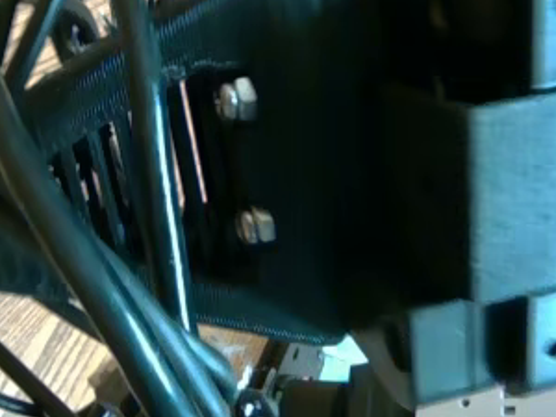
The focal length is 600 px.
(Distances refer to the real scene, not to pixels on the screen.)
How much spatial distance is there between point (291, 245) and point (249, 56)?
0.03m

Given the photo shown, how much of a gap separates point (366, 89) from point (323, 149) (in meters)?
0.01

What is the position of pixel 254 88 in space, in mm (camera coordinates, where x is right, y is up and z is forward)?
(-4, 18, 92)

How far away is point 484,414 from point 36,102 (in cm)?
38.3

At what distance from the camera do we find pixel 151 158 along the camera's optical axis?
0.267ft

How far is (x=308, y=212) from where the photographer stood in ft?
0.32

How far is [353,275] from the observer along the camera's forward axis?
100 mm

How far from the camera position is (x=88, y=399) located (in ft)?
1.24

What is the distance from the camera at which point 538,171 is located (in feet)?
0.26

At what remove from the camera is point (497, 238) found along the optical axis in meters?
0.08

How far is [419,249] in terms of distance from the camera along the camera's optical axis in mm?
91

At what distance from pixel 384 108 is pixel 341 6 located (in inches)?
0.71

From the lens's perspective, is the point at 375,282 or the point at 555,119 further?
the point at 375,282

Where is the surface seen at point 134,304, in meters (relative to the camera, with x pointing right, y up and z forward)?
(-0.018, -0.012, 0.074)

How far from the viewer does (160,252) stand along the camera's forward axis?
0.275ft

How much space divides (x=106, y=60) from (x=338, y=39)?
3.5 centimetres

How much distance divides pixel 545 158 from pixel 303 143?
0.03m

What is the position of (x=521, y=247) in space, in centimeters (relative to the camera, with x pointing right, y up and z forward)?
(3.1, -0.5, 8.1)

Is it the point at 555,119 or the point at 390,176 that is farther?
the point at 390,176

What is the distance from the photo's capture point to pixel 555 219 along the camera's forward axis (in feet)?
0.27
